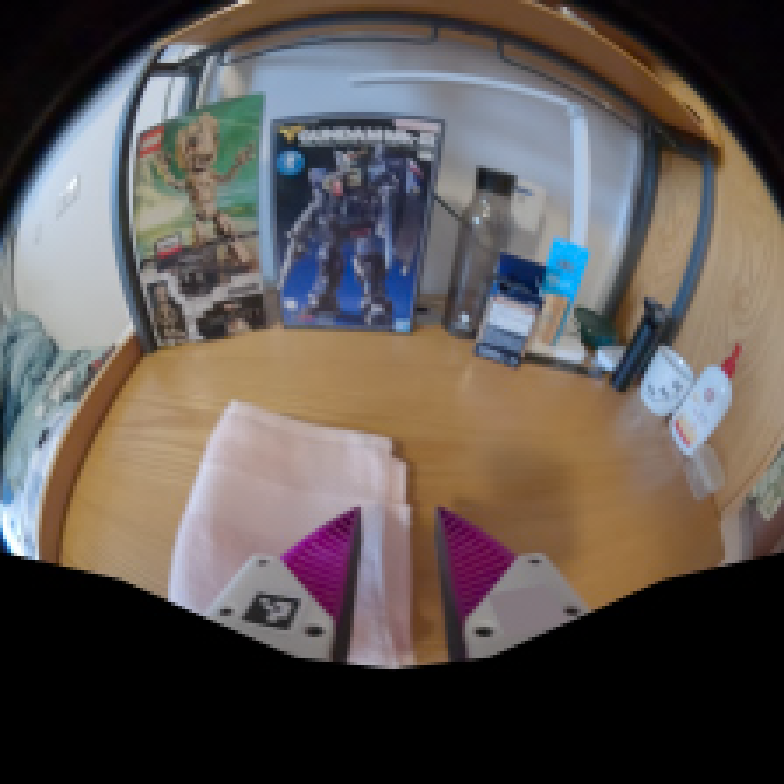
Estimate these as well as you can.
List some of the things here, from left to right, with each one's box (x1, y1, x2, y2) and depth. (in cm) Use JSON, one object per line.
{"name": "Gundam model kit box", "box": [133, 94, 266, 346], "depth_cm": 24.7}
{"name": "pink folded cloth", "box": [168, 402, 413, 668], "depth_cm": 24.4}
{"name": "Gundam model kit box", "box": [270, 116, 444, 332], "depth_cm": 29.5}
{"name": "gray transparent bottle", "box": [441, 168, 514, 340], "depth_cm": 33.7}
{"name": "dark blue small box", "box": [476, 252, 546, 368], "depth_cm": 36.1}
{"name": "light blue package", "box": [539, 238, 588, 340], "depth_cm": 34.1}
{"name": "dark green object", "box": [574, 308, 620, 350], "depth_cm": 47.4}
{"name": "black cylindrical bottle", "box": [612, 298, 668, 392], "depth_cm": 35.6}

